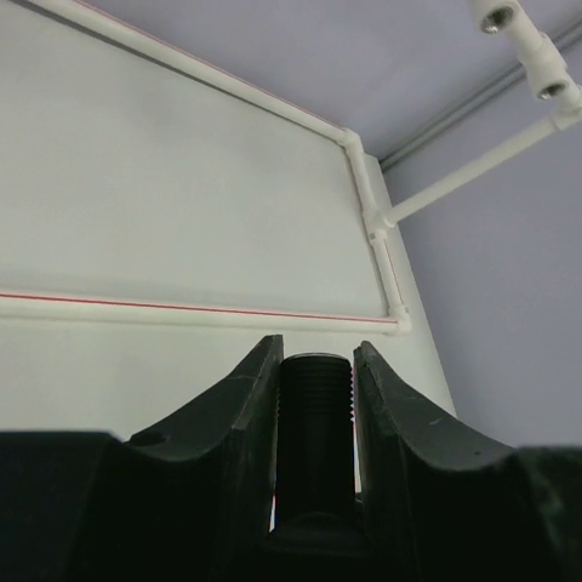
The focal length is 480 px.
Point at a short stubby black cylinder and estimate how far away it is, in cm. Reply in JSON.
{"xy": [314, 472], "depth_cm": 11.4}
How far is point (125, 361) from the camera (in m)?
0.459
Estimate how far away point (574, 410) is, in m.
0.757
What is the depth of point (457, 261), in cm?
92.4
